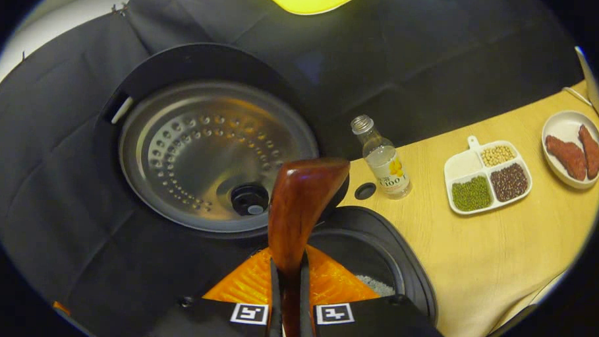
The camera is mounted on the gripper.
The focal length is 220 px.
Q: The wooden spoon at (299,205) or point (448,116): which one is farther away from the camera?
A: Point (448,116).
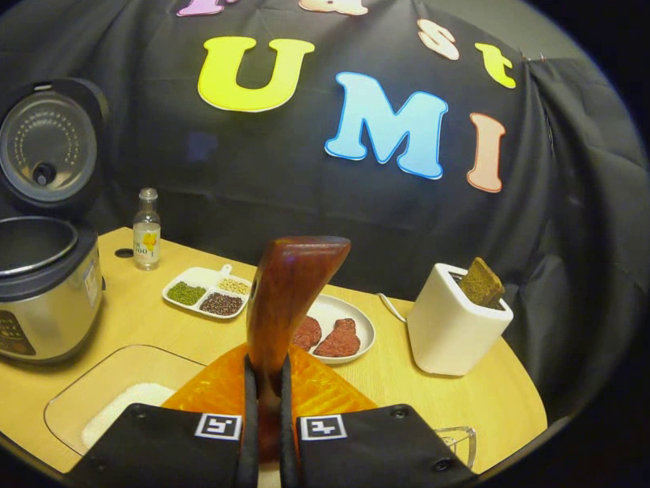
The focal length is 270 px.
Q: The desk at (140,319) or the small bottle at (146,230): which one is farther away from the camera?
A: The small bottle.
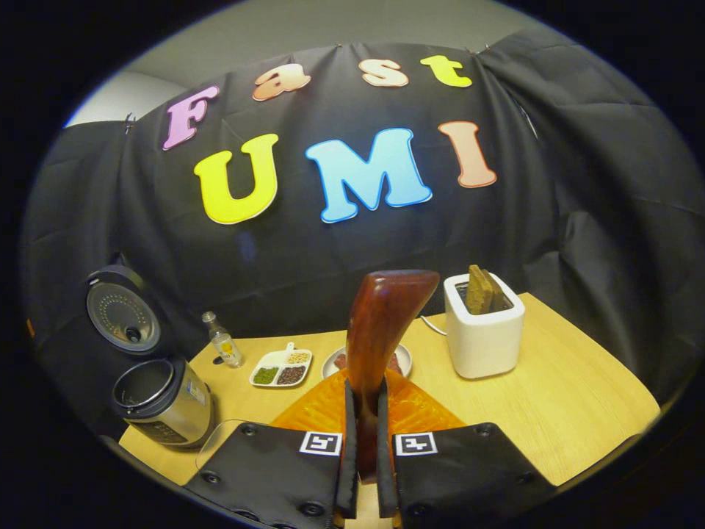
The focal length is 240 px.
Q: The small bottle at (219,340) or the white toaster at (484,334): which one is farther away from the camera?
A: The small bottle.
